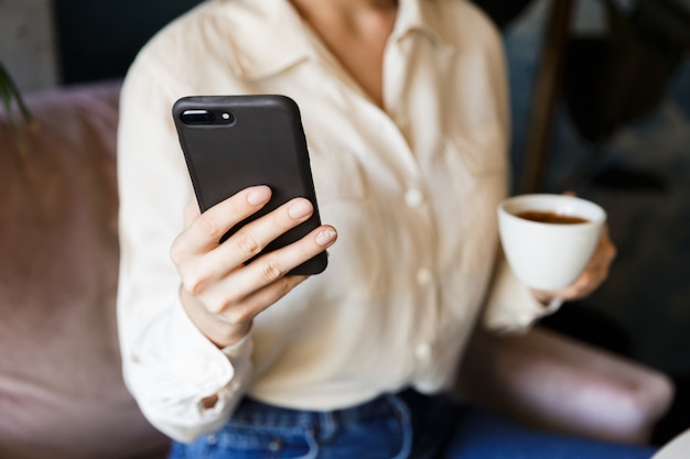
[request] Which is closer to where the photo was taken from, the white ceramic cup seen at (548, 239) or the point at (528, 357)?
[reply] The white ceramic cup seen at (548, 239).
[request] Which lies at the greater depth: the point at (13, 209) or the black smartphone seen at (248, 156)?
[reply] The point at (13, 209).
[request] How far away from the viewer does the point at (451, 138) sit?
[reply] 1.22 meters.
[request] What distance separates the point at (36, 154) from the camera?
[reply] 1.27 meters.
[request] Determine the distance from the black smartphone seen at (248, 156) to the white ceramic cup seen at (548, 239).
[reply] 0.28 meters.
